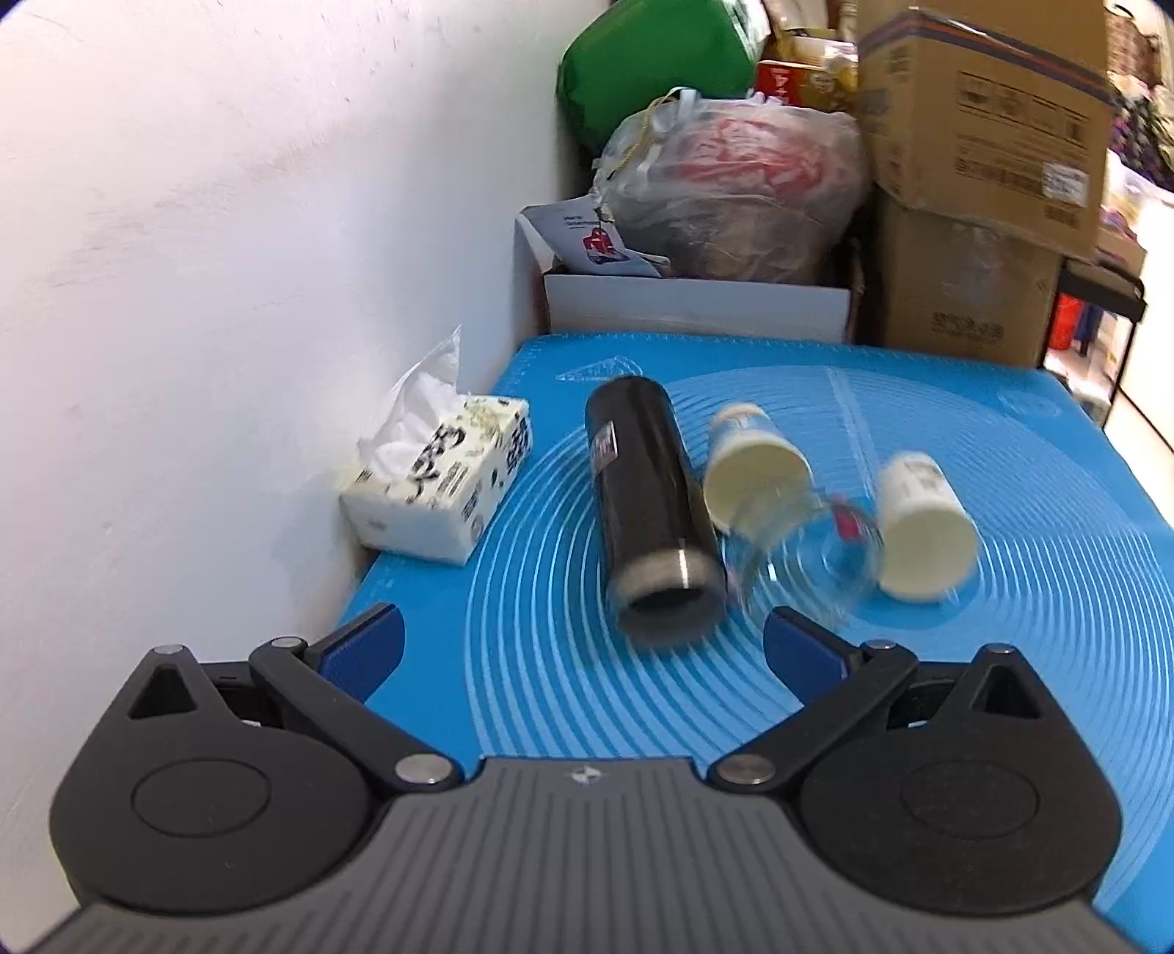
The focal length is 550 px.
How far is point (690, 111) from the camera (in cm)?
58.3
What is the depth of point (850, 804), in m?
0.05
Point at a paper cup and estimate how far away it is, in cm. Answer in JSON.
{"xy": [756, 459], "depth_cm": 32.6}
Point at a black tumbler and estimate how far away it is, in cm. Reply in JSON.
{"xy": [650, 507], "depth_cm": 30.0}
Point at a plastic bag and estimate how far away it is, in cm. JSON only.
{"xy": [734, 184], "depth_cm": 58.7}
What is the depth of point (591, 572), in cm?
34.7
